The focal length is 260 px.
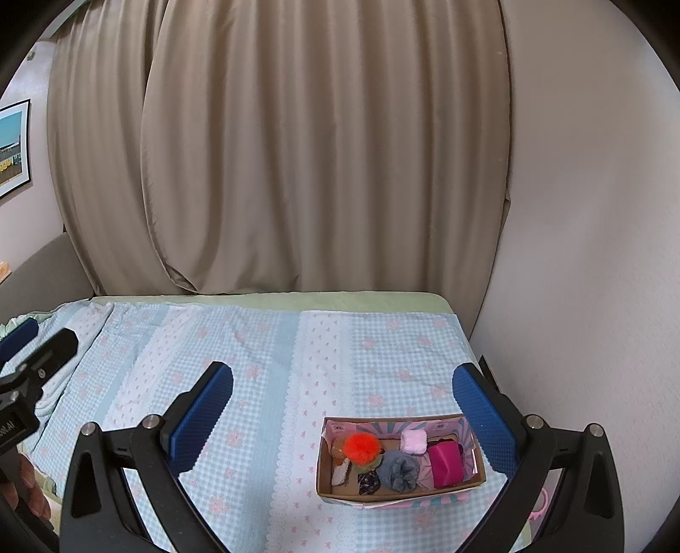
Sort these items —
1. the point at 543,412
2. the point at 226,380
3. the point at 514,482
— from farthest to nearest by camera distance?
the point at 543,412, the point at 226,380, the point at 514,482

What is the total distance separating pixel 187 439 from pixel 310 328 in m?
0.760

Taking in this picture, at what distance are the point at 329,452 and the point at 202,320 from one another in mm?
660

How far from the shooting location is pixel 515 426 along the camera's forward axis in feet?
0.206

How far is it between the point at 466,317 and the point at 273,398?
2.596 ft

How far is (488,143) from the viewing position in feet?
2.139

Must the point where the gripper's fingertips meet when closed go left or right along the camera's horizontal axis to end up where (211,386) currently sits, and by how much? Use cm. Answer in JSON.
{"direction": "left", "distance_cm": 5.1}

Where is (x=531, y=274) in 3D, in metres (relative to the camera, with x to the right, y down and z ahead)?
(0.566, -0.050, 0.622)

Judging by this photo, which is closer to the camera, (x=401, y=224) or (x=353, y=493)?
(x=353, y=493)

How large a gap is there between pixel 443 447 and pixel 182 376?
713 millimetres

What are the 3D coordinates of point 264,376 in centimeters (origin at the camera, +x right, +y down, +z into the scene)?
(-20.7, 23.4, 67.0)

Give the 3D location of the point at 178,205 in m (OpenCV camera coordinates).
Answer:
(-0.582, -0.309, 0.773)

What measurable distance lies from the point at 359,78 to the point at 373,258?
0.643 meters

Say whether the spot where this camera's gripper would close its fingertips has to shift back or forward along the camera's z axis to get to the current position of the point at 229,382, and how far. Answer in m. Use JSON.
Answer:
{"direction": "back", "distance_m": 0.025}

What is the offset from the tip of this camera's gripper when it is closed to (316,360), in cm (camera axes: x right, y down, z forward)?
(-6.7, 15.8, 58.4)

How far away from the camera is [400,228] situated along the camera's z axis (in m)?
0.908

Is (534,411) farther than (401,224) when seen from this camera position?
No

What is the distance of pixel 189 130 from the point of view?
0.628 metres

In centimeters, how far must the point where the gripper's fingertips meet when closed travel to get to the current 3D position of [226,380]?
5.8

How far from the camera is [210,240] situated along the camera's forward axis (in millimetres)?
865

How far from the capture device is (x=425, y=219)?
2.910ft

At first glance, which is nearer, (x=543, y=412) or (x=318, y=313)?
(x=543, y=412)

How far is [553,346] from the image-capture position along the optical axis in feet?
1.672

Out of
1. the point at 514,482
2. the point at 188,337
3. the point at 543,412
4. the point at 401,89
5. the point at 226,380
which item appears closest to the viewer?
the point at 514,482

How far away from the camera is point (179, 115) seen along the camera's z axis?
0.595 metres

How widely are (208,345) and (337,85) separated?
0.929 m

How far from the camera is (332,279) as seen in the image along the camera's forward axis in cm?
103.0
